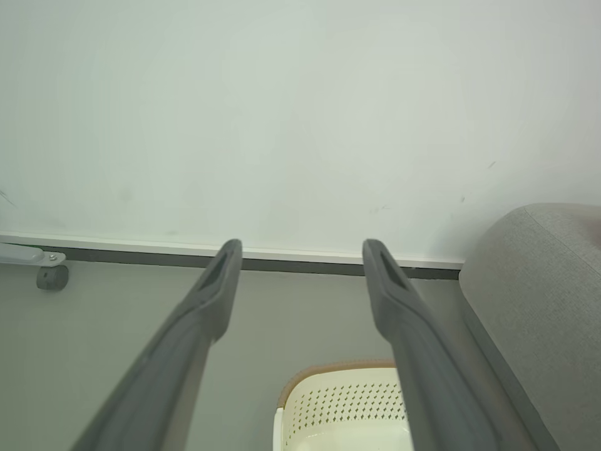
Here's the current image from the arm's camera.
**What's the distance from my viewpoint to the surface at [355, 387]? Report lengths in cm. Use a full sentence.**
The estimated depth of the surface at [355, 387] from the camera is 46.5 centimeters.

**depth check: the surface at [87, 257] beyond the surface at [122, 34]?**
yes

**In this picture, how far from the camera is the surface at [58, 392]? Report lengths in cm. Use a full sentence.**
The distance from the camera to the surface at [58, 392] is 47.0 centimeters.

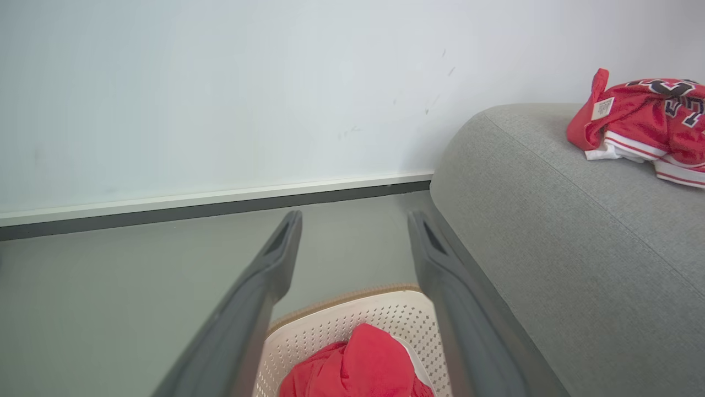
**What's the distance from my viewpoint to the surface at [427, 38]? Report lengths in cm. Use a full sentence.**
The estimated depth of the surface at [427, 38] from the camera is 50.4 centimeters.

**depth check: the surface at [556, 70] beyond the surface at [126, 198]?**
yes

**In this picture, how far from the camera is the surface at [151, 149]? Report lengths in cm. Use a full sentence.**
The distance from the camera to the surface at [151, 149] is 47.7 centimeters.

